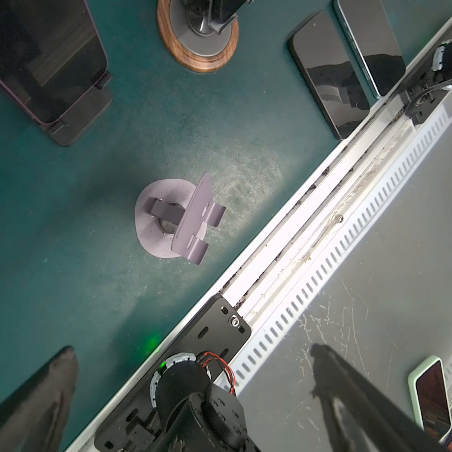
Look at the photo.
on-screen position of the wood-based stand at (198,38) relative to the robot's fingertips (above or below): above
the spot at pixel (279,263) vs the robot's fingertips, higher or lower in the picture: higher
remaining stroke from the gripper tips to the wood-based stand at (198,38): 26 centimetres
